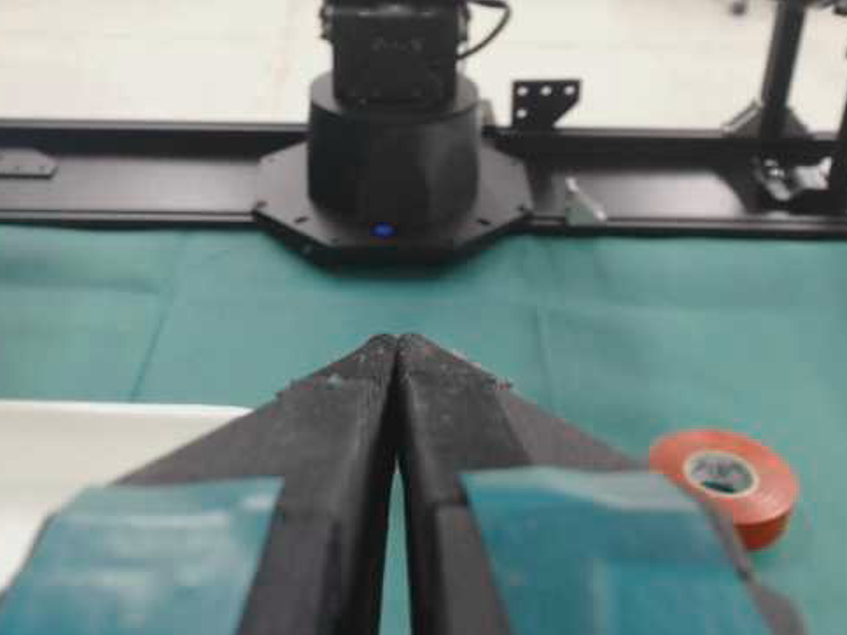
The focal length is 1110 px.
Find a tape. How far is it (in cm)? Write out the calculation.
Position in the image: (734, 473)
Edges: (680, 432), (787, 522)
Size in pixels = sqrt((787 - 680)^2 + (522 - 432)^2) = 140 px
Real size ≈ 7.4 cm
Distance = focal length * real size / size in pixels = 1110 * 7.4 / 140 = 58.7 cm
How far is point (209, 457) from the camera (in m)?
0.11
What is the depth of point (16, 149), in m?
0.93
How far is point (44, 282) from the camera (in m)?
0.75
